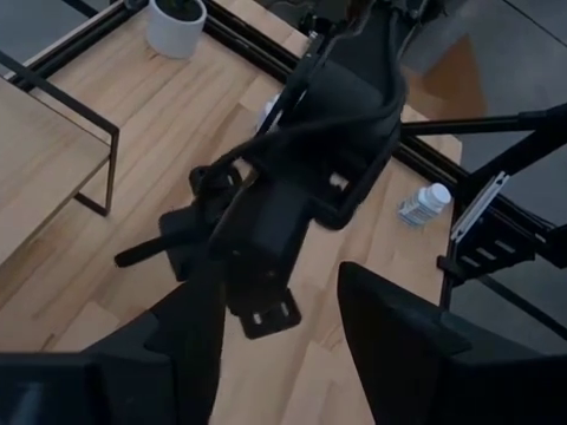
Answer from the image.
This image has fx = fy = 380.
So how far away from us is the spot at (332, 110) in this picture in meters? A rough figure will do. Number only.
0.24
How far off is the spot at (448, 61) from whoever took this picture in meters? A rough figure will do. Number only.
2.09
How far back from the lens is the spot at (34, 378) in meters? A rough figure will do. Number only.
0.03
If I'm looking through this camera, how far away is the spot at (436, 357) in meters? A rough figure will do. Number only.
0.06
Depth reading at the spot at (106, 41) in meters? A rough figure will do. Number only.
0.62
Tell me the distance from the camera to the spot at (398, 353). [meters] A rough figure will do. Number only.
0.08
Find the depth of the spot at (264, 172). [meters] A rough figure will do. Number only.
0.24
The spot at (436, 357) from the spot at (448, 61), distance in meters? A rough figure will do. Number only.
2.34
